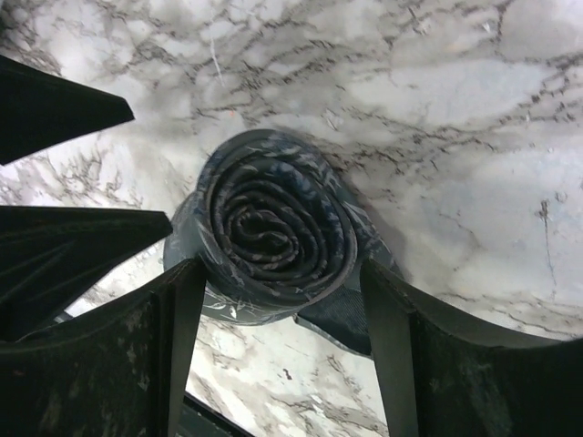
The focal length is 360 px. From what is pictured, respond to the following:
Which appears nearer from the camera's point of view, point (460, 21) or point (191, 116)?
point (460, 21)

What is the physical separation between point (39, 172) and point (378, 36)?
14.83 inches

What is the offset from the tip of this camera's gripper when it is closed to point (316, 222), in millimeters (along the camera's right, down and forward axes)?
(16, -19, 23)

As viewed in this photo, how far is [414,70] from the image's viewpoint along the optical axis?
0.490 ft

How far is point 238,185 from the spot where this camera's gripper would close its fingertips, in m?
0.041

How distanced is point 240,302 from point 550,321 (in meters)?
0.134

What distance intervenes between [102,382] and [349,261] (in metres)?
0.113

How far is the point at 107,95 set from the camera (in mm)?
183

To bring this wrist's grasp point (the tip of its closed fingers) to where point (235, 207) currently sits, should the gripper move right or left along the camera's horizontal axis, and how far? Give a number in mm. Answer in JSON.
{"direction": "left", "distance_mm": 20}

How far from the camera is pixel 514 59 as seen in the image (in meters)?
0.130

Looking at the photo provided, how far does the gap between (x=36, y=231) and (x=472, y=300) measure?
18.0 cm

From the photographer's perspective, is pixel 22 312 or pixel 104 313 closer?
pixel 104 313

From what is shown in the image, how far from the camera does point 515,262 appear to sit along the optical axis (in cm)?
15.3

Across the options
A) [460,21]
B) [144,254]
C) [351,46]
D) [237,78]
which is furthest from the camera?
[144,254]

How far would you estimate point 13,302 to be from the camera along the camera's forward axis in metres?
0.133

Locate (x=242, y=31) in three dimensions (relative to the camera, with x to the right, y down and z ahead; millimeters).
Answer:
(-27, -100, 187)

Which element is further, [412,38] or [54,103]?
[54,103]

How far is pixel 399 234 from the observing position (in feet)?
0.582

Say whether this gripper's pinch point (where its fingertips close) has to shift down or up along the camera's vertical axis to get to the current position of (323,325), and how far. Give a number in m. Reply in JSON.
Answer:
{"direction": "down", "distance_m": 0.041}

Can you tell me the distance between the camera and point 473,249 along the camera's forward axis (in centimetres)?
16.0

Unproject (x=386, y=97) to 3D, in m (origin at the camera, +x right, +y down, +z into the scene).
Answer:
(0.041, -0.055, 0.159)

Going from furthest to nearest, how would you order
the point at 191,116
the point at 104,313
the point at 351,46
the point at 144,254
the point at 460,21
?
the point at 144,254 → the point at 191,116 → the point at 351,46 → the point at 460,21 → the point at 104,313

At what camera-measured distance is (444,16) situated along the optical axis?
0.137m

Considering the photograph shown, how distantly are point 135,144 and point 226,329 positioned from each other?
6.25 inches

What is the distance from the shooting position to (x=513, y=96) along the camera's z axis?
134mm

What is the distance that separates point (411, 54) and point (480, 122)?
0.040m

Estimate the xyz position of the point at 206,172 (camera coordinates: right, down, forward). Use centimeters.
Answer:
(-3.6, -2.0, 14.8)
